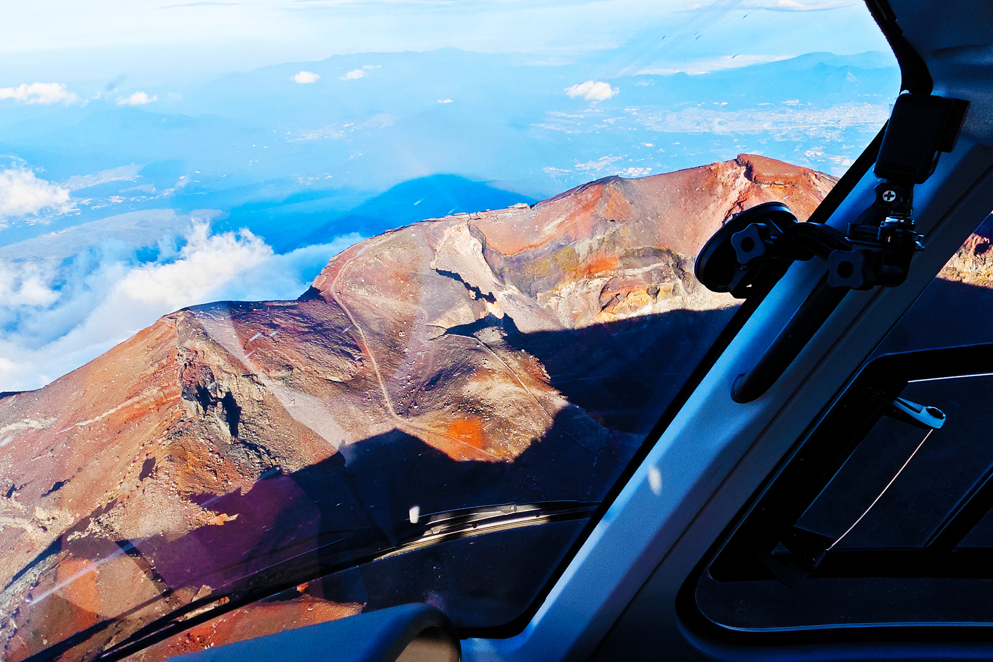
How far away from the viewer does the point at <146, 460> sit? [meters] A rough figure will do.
roughly 0.64 m

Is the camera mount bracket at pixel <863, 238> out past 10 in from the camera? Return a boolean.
true

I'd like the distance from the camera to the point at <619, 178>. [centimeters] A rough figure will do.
roughly 74 cm

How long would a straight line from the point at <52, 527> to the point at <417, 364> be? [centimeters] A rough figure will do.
roughly 36 cm

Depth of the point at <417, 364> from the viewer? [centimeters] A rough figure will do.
roughly 74 cm

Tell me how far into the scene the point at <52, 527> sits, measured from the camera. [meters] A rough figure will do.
roughly 0.64 m

